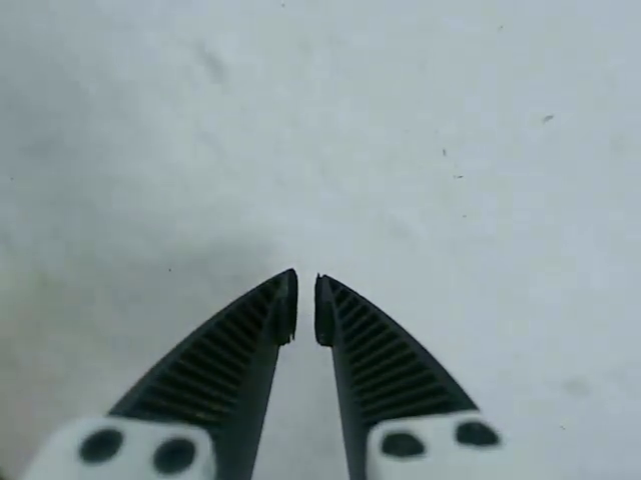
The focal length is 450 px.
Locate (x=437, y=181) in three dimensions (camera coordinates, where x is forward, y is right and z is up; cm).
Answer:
(14.5, 3.9, 1.7)

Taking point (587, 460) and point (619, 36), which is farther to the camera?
point (587, 460)

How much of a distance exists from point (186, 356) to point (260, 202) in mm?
64

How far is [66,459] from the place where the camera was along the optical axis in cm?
7.0

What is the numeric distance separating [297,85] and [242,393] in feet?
0.303

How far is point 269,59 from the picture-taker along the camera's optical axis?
0.456ft

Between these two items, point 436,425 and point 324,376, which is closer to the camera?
point 436,425

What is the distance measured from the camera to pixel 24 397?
0.549ft

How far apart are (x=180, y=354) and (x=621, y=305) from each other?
14.2cm

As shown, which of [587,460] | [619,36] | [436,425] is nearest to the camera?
[436,425]

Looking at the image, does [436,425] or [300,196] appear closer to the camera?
[436,425]

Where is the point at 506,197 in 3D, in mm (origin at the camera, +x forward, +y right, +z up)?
(146, 61, 12)

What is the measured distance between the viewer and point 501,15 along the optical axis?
0.442 ft

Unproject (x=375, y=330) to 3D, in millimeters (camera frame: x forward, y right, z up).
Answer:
(107, 14, -23)

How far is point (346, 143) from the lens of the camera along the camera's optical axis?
143mm

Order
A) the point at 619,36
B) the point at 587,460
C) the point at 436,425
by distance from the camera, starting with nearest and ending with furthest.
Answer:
the point at 436,425
the point at 619,36
the point at 587,460

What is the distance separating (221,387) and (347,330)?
0.032m

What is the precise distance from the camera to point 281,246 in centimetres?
15.1

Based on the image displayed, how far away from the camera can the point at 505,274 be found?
151 millimetres

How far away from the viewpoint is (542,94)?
139mm

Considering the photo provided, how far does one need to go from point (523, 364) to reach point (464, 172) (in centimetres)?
7.0

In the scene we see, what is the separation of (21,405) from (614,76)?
0.230 meters

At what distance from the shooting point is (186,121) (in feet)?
0.472
